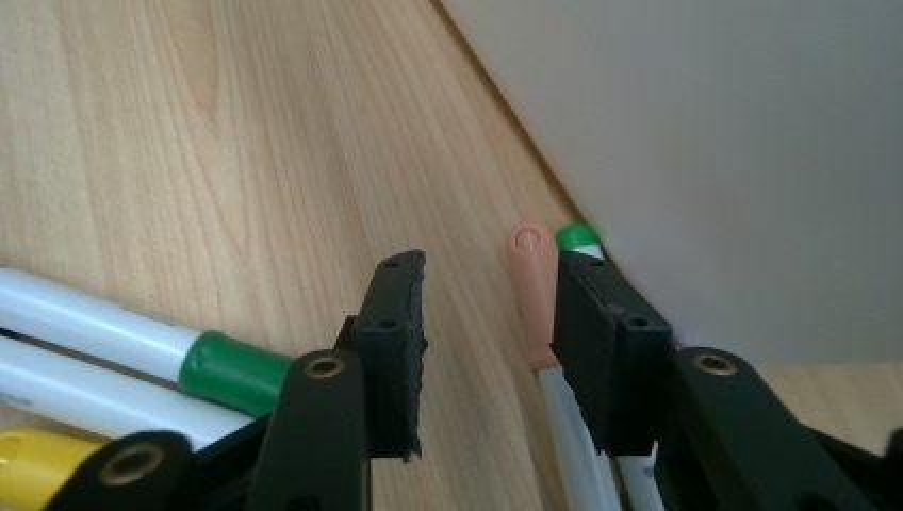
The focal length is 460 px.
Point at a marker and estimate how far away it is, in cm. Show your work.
Location: (224, 371)
Endpoints: (128, 366), (145, 314)
Span in the image = sqrt((145 - 128)^2 + (366 - 314)^2) = 55 px
Physical span: about 1.4 cm
Distance from the camera = focal length * physical span / span in the image = 460 * 1.4 / 55 = 11.7 cm
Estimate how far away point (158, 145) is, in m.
0.148
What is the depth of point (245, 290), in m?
0.141
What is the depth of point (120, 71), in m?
0.153
